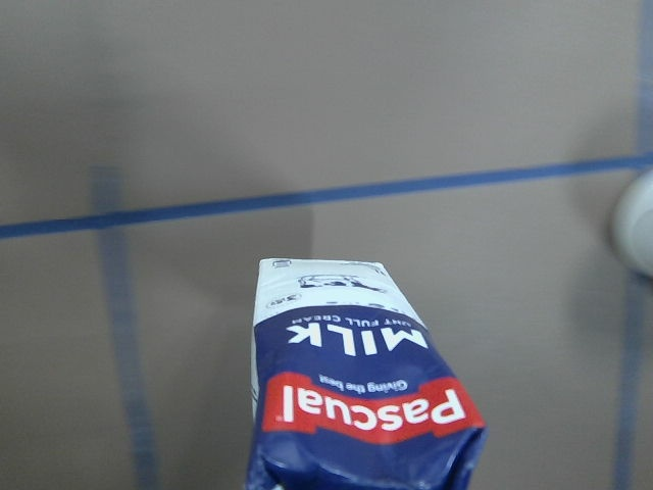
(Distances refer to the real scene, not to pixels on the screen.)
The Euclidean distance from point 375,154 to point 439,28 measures 94 mm.
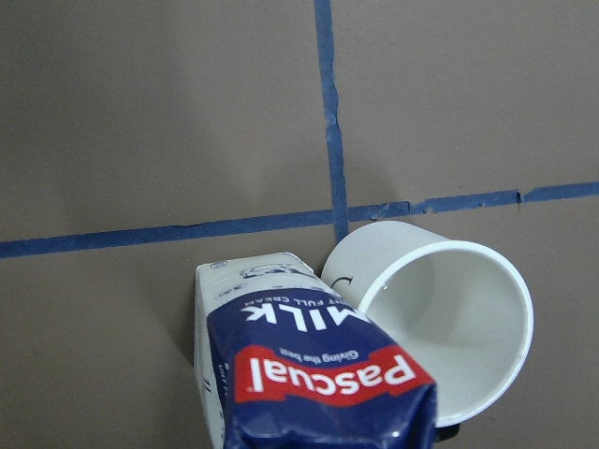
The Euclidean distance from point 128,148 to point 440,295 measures 212 mm.
